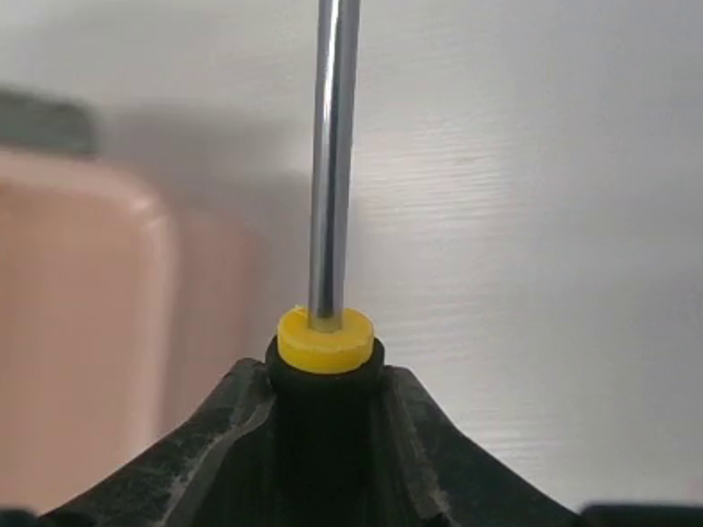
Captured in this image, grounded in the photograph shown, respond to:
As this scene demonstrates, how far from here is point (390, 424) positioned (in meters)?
0.103

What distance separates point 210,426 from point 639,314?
31.1cm

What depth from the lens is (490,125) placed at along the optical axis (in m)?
0.380

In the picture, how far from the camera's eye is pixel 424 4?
15.07 inches

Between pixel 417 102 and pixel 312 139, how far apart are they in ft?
0.189

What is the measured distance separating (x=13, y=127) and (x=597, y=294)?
0.887ft

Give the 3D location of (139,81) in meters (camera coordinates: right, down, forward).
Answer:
(-0.117, -0.101, 0.423)

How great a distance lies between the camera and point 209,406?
10.8 cm

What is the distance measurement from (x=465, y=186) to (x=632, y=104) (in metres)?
0.086

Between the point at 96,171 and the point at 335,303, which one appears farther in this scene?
the point at 96,171

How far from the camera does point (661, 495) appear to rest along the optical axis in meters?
0.373

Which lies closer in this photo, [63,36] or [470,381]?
[470,381]

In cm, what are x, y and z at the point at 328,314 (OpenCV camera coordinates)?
(-0.4, 0.8, 12.8)

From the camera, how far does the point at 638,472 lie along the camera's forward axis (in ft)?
1.230

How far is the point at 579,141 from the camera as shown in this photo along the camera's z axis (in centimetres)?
37.0

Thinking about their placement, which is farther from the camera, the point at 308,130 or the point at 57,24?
the point at 57,24

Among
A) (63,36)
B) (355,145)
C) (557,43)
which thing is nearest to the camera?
(557,43)

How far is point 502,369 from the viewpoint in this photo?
387 mm

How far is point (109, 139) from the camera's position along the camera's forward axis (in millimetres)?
430

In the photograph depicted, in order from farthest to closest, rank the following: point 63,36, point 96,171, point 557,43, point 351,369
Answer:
point 63,36 > point 557,43 > point 96,171 > point 351,369

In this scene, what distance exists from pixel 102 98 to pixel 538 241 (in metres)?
0.250

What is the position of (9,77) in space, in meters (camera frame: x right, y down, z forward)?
(-0.198, -0.108, 0.442)

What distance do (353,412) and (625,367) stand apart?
11.25 inches
